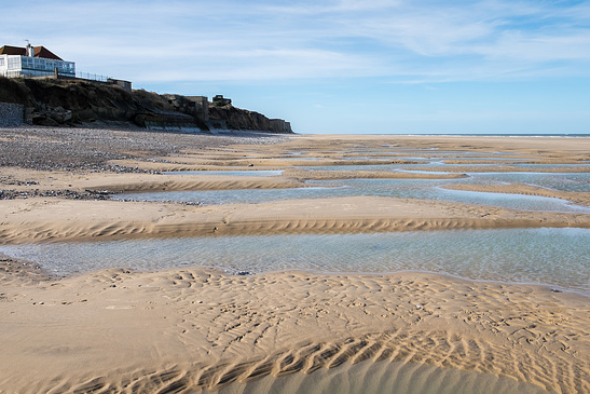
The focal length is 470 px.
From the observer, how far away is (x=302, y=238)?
9127 millimetres

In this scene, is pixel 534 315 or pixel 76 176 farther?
pixel 76 176

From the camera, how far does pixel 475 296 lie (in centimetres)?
566

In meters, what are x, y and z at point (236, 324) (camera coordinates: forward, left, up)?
(4.69, 0.58, -1.27)

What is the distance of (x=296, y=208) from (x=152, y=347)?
22.7 feet

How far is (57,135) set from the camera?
101 ft

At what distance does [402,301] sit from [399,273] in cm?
126

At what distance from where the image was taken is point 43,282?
20.2ft

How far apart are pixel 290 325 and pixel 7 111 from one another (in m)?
42.0

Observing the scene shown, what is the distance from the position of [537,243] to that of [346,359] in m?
6.01

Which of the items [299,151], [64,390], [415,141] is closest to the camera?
[64,390]

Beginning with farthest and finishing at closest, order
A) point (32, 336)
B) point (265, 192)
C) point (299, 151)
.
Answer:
1. point (299, 151)
2. point (265, 192)
3. point (32, 336)

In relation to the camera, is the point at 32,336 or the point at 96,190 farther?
the point at 96,190

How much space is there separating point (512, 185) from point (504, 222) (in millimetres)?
6951

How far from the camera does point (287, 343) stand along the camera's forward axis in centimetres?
430

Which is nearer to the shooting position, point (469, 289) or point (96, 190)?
point (469, 289)

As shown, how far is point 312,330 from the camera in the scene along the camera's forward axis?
4574mm

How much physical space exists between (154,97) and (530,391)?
7005 centimetres

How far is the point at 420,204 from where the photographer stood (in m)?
11.7

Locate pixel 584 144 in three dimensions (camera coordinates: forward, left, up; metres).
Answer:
(52.70, -32.98, 6.03)

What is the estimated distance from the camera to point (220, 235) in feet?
30.0

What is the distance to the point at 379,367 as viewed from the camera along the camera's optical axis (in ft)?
13.3

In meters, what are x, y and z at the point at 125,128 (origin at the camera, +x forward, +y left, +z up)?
(50.72, 18.04, 7.24)
